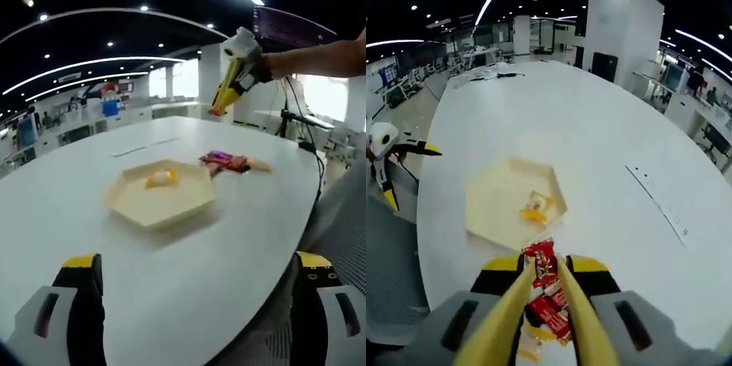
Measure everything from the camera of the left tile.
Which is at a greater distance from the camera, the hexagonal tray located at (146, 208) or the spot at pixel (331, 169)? spot at pixel (331, 169)
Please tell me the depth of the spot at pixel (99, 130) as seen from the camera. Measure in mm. 2419
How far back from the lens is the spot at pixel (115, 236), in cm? 23.0
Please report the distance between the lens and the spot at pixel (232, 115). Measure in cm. 439.5
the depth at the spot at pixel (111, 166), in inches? 18.5
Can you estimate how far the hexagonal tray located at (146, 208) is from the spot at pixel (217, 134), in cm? 57.4
